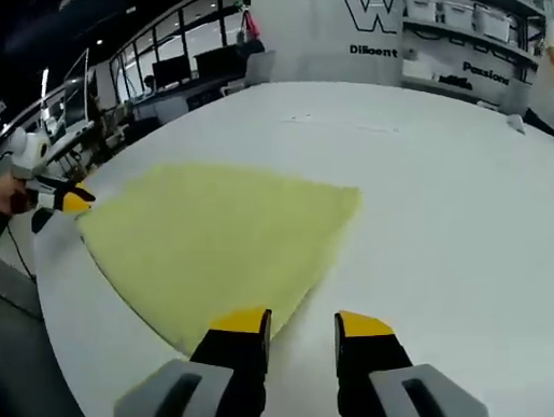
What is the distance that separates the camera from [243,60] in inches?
88.49

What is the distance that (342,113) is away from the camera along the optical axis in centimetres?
47.1

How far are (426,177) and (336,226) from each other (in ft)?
0.49

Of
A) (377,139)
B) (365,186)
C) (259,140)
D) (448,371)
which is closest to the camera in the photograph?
(448,371)

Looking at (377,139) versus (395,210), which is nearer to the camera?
(395,210)

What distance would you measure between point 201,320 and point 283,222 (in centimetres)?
11.5

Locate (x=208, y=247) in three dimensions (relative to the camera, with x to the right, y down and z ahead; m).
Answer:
(-0.063, 0.035, 0.200)

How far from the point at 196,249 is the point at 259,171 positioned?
14.0 centimetres

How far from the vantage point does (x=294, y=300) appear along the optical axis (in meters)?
0.15

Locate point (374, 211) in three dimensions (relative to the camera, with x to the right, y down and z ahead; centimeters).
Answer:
(9.5, 0.3, 20.7)

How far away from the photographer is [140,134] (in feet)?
7.11

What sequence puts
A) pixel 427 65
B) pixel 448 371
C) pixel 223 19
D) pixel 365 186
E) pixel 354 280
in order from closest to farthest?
pixel 448 371, pixel 354 280, pixel 365 186, pixel 427 65, pixel 223 19

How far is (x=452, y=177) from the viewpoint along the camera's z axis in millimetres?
234

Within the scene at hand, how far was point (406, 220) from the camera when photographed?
0.625ft

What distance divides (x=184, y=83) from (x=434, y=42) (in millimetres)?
2930

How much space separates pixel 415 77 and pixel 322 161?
1.84 m

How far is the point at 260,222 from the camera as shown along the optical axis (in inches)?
8.54

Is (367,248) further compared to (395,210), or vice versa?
(395,210)

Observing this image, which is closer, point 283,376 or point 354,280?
point 283,376

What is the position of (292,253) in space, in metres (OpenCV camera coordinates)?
(0.012, 0.037, 0.181)

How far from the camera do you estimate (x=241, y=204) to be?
0.24 m

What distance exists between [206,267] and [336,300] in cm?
10.7

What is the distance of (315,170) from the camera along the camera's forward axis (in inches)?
11.12
